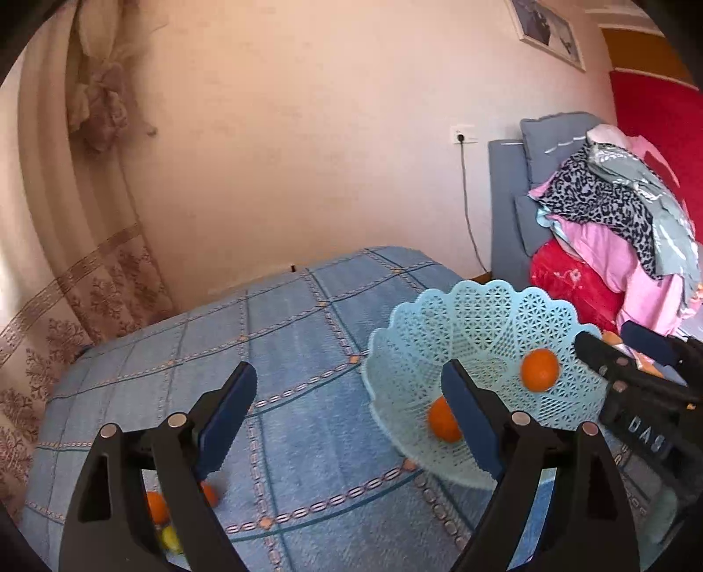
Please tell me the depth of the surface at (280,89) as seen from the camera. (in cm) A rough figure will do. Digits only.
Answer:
81
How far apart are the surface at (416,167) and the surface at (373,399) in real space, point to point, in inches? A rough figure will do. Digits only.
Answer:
46
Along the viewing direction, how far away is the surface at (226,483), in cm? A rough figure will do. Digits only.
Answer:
18
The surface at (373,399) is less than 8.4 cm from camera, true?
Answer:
nope
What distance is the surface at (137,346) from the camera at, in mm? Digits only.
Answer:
383
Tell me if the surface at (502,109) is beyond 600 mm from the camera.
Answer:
yep
